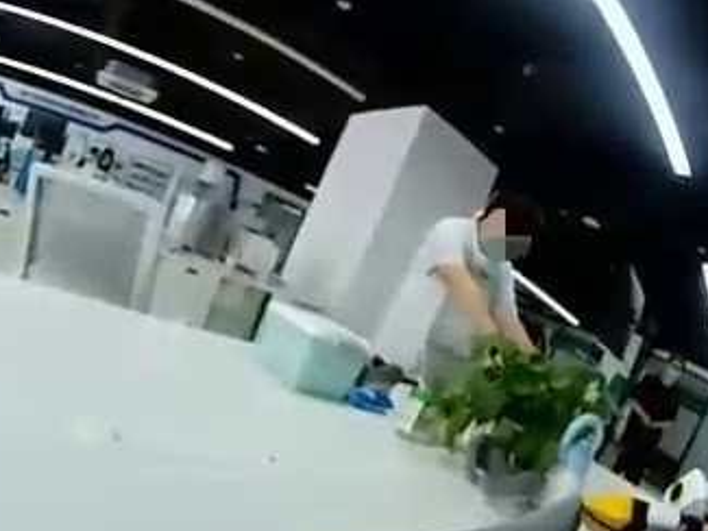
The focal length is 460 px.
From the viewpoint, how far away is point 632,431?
3485 mm

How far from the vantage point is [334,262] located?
12.290 ft

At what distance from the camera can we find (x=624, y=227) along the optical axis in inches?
152.74

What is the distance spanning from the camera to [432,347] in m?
1.748

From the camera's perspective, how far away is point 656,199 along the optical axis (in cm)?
320.7

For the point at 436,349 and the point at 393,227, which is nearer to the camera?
the point at 436,349

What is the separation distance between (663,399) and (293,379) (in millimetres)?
4069

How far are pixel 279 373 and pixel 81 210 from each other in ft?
2.171

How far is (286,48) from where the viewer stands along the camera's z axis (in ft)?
12.176

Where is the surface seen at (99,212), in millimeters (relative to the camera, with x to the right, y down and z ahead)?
(-628, -157, 1028)

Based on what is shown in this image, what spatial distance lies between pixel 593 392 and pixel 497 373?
0.203 metres

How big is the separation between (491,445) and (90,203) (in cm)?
107.2

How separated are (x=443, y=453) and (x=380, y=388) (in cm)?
21.2

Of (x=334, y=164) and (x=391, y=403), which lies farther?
(x=334, y=164)

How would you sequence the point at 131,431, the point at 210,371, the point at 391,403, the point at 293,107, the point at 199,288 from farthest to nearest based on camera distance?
the point at 293,107 → the point at 199,288 → the point at 391,403 → the point at 210,371 → the point at 131,431

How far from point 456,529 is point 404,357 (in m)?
1.268

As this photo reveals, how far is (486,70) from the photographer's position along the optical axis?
2.993 metres

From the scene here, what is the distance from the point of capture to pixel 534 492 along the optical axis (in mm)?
687

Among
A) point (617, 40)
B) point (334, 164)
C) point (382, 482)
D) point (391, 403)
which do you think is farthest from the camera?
point (334, 164)

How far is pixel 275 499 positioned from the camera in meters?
0.437

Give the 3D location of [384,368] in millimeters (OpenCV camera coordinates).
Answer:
(68, 227, 1002)

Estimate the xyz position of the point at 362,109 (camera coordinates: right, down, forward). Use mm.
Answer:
(96, -1537, 4365)

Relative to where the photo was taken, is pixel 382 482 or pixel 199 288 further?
pixel 199 288
